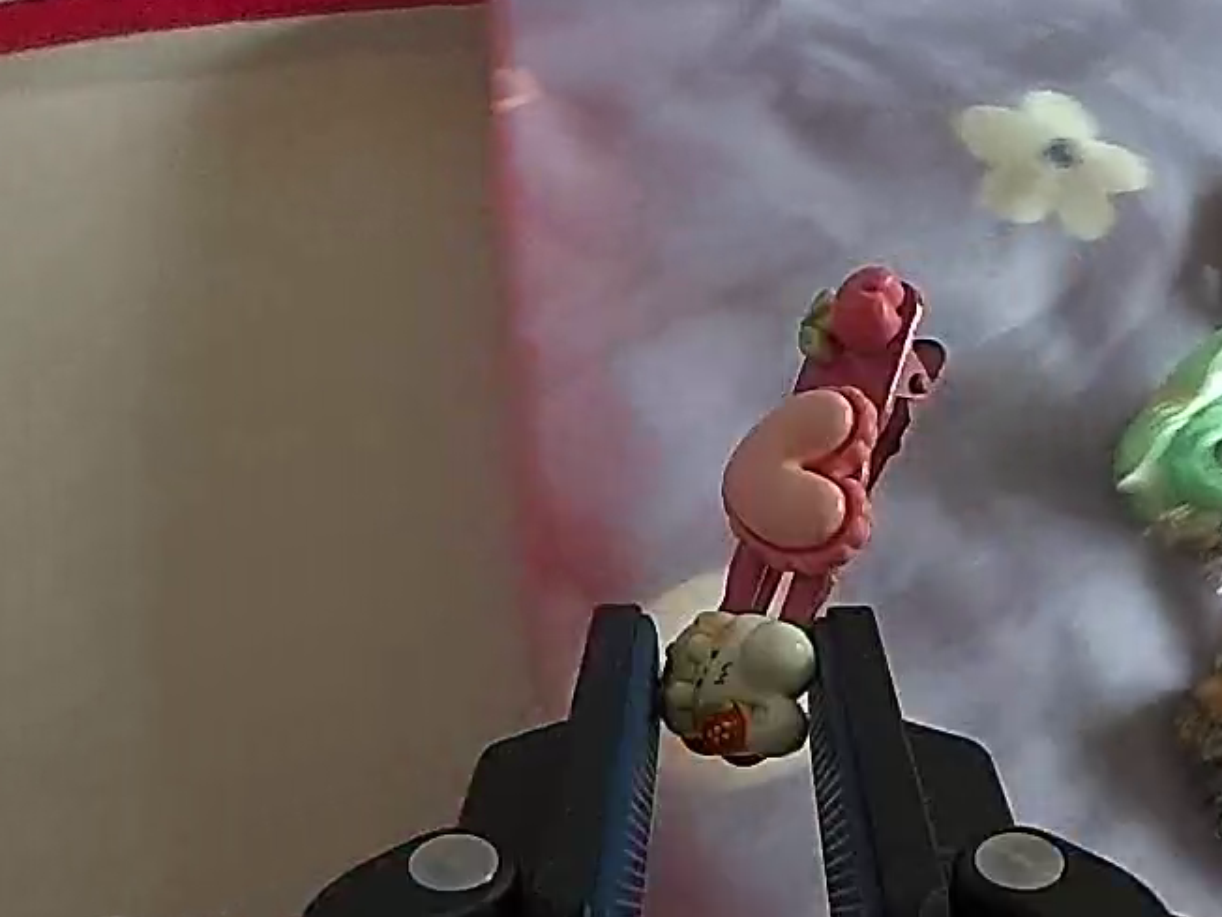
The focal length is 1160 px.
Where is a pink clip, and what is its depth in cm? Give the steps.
Pixel: (797, 482)
Edge pixels: (761, 419), (881, 473)
Span in the image = sqrt((881 - 761)^2 + (473 - 419)^2) = 132 px
True span: about 1.5 cm
Depth = focal length * true span / span in the image = 1160 * 1.5 / 132 = 13.2 cm
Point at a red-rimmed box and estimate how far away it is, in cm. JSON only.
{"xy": [27, 518], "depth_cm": 18.3}
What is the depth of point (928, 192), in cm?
24.9
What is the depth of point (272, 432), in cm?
20.0
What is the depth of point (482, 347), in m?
0.216
